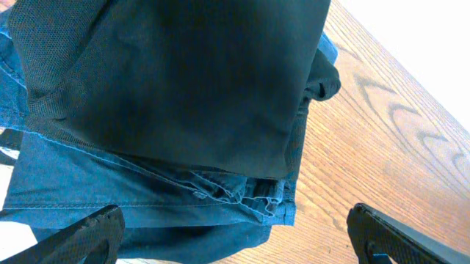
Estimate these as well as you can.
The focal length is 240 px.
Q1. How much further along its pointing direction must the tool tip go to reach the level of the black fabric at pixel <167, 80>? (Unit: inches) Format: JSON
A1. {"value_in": 3.5}

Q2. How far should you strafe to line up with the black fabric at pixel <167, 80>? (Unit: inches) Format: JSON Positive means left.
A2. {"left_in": 1.8}

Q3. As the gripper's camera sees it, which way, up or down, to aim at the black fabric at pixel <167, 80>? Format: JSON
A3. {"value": "up"}

